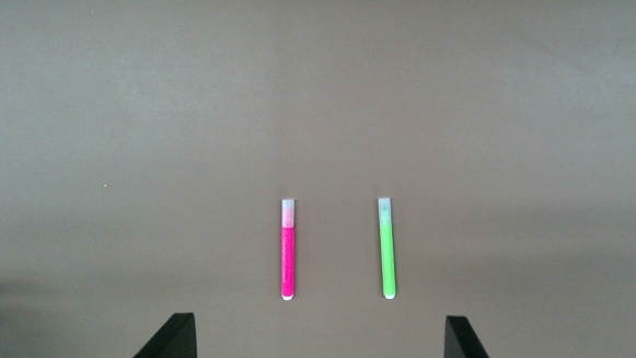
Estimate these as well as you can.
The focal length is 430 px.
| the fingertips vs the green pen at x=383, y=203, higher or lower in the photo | lower |
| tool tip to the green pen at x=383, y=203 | 0.387 meters |
